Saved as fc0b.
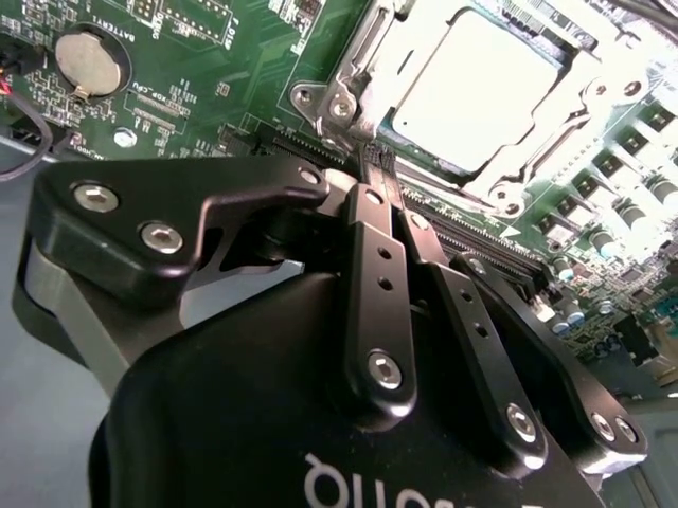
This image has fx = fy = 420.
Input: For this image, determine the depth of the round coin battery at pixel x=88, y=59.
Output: 13.2 centimetres.
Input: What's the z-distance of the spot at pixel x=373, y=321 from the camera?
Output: 7.8 centimetres.
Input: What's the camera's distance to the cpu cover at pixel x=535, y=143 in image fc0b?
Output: 14.6 centimetres.
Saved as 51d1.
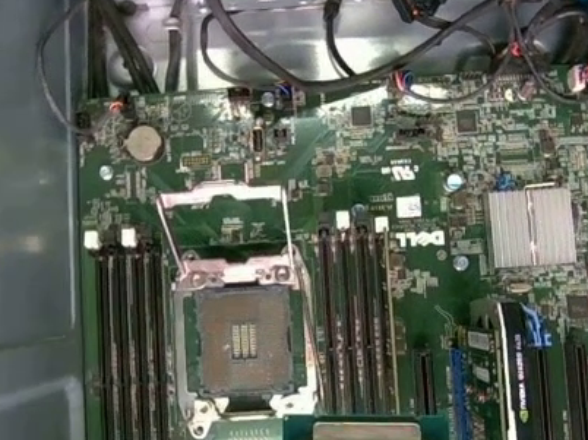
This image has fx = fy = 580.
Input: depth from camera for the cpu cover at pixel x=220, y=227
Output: 32.4 centimetres.
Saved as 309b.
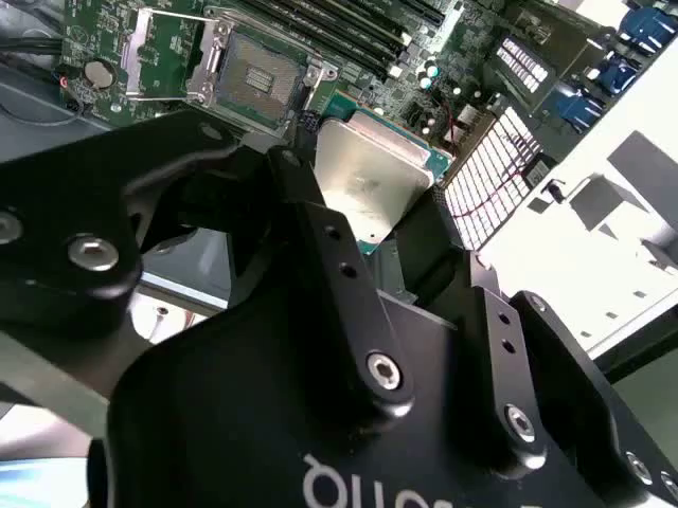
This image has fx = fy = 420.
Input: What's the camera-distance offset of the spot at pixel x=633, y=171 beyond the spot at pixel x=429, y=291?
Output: 19.6 centimetres.
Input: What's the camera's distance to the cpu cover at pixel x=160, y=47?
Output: 31.0 centimetres.
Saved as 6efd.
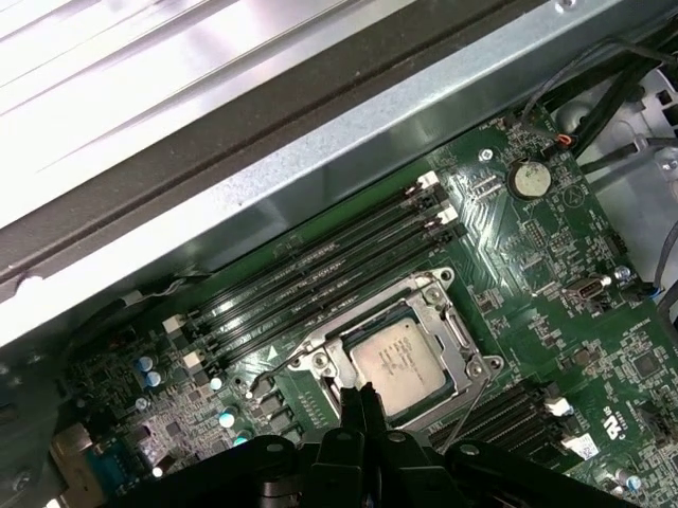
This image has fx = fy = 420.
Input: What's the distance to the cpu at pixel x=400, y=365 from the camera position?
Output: 22.0 centimetres.
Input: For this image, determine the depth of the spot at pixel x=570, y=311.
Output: 23.1 centimetres.
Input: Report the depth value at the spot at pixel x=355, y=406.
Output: 14.0 centimetres.
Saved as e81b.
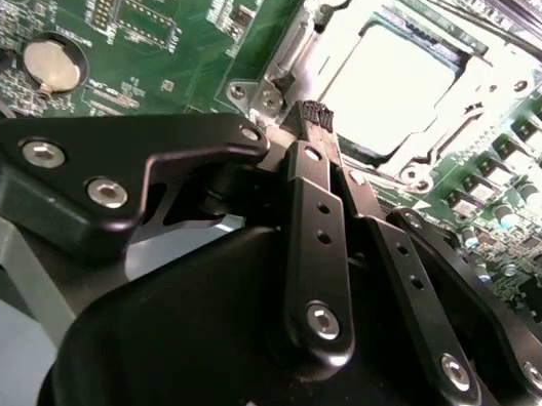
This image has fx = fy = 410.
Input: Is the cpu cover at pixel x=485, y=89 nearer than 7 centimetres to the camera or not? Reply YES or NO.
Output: NO.
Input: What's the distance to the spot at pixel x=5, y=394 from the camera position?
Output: 15.5 centimetres.
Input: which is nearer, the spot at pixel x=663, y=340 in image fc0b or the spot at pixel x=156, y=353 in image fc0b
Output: The spot at pixel x=156, y=353 in image fc0b.
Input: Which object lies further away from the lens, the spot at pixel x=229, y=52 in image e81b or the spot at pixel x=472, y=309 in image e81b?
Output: The spot at pixel x=229, y=52 in image e81b.
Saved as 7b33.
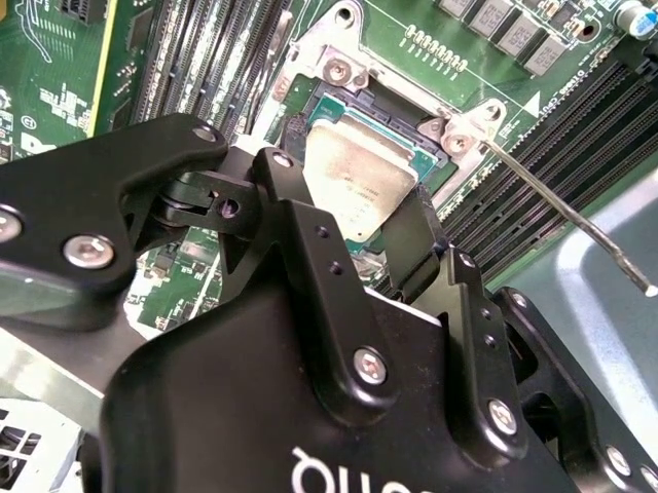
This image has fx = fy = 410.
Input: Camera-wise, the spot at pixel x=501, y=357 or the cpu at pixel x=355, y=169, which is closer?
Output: The spot at pixel x=501, y=357.
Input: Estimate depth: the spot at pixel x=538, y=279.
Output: 17.1 centimetres.
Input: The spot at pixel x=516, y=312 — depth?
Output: 11.8 centimetres.
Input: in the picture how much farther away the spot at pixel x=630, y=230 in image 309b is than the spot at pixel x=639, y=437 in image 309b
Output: 30.9 centimetres.
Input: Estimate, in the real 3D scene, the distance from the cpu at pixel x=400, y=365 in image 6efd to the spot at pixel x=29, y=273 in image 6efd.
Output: 17.8 centimetres.
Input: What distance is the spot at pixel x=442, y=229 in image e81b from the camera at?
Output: 20.4 centimetres.
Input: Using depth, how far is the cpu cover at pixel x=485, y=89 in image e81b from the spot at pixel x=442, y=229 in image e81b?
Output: 7.8 centimetres.
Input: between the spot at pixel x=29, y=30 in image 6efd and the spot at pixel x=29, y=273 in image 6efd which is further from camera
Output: The spot at pixel x=29, y=30 in image 6efd.
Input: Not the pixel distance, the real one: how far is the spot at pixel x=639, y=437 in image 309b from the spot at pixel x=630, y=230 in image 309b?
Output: 38.2 centimetres.
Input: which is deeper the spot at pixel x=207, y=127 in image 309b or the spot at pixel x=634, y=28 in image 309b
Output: The spot at pixel x=634, y=28 in image 309b.
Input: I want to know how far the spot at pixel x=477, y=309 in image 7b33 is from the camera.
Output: 10.0 centimetres.
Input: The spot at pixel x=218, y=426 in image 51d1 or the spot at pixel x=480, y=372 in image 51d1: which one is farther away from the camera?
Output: The spot at pixel x=218, y=426 in image 51d1.
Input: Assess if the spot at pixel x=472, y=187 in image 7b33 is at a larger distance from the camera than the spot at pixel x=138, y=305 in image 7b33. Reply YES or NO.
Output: NO.
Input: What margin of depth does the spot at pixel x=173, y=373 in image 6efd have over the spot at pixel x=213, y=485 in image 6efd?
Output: 13.5 centimetres.
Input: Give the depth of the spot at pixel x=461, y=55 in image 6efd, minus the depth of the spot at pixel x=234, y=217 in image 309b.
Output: -3.6 centimetres.
